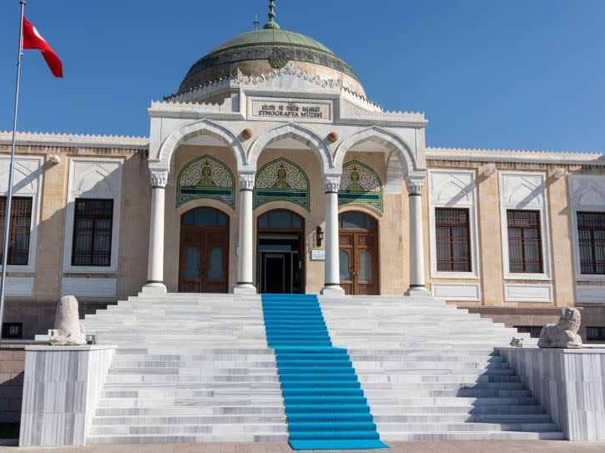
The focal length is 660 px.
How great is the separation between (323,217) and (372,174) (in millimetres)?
1942

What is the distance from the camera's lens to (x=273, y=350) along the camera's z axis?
461 inches

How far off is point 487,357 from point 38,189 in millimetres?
12343

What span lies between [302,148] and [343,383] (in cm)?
900

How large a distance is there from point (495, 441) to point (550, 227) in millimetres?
10758

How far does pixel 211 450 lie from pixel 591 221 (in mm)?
14530

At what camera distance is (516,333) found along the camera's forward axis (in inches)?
572

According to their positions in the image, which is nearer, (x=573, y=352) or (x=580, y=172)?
(x=573, y=352)

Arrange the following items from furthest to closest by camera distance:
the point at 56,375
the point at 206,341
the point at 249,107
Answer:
the point at 249,107
the point at 206,341
the point at 56,375

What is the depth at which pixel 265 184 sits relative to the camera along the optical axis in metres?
18.6

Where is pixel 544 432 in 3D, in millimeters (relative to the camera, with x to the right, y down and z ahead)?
(3620, 3093, 9943)

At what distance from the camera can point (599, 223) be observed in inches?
753

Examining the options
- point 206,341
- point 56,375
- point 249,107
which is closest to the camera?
point 56,375

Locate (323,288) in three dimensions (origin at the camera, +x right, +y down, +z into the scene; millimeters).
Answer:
(514, 1567, 16471)

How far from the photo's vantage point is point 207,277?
59.6 ft

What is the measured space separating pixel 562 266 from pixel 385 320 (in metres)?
6.93

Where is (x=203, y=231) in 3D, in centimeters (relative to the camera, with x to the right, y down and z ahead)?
(-277, 15, 1836)

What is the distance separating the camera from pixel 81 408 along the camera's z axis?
922 cm

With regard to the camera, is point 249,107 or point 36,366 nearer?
point 36,366

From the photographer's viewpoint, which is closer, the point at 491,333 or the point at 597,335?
the point at 491,333

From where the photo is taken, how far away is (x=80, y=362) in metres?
9.40

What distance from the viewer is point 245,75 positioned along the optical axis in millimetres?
20697

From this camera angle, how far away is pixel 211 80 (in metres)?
20.9
